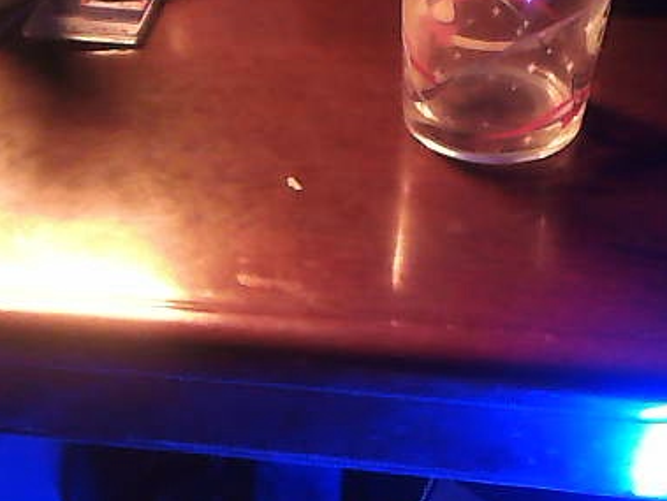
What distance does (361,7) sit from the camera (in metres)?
0.429

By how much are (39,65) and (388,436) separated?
0.254 metres

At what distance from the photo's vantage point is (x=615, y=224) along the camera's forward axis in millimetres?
288

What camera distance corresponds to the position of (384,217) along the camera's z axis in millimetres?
295

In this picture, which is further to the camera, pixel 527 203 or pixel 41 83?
pixel 41 83

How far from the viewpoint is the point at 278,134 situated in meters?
0.338

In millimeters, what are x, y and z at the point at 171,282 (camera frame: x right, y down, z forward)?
(-55, 11, 272)

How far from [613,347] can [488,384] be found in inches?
1.56

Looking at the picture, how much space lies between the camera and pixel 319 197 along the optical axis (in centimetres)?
30.5

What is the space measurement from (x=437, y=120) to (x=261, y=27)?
0.464 feet

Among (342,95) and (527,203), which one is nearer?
(527,203)

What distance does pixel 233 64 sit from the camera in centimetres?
38.7

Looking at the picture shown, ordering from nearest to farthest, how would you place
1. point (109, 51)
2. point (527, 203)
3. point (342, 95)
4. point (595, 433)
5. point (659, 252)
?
point (595, 433), point (659, 252), point (527, 203), point (342, 95), point (109, 51)

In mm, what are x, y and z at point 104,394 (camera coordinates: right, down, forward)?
(-79, 50, 275)

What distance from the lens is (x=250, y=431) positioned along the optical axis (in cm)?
27.5

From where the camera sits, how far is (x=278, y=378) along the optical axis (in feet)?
0.843

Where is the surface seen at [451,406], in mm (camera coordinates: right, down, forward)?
(37, 50, 254)

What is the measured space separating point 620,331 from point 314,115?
163mm

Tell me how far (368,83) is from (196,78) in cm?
8.2

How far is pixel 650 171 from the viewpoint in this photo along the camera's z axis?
0.311m

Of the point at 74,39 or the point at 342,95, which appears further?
the point at 74,39

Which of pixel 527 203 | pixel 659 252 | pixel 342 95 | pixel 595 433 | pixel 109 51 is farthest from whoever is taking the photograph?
pixel 109 51

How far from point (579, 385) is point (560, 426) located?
17 mm
